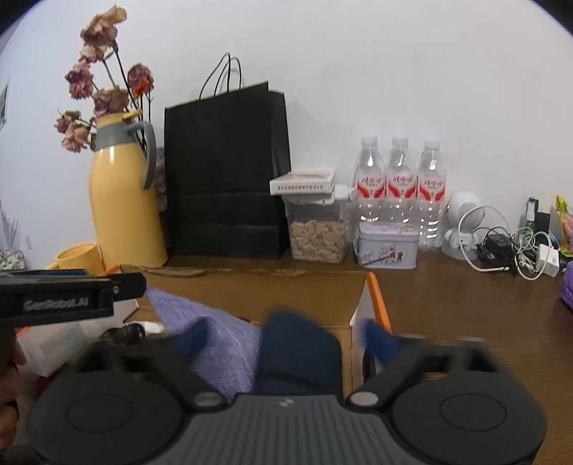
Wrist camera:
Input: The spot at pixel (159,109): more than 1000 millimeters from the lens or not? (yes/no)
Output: No.
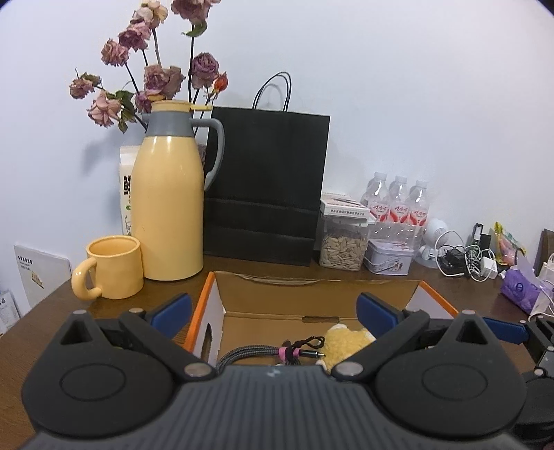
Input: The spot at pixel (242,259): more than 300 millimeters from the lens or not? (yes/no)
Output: Yes.
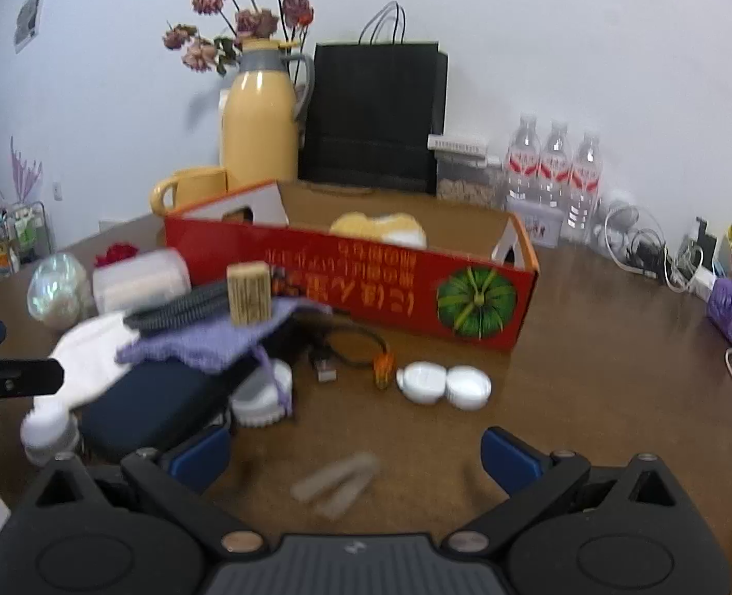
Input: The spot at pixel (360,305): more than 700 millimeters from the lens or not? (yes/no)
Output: No.
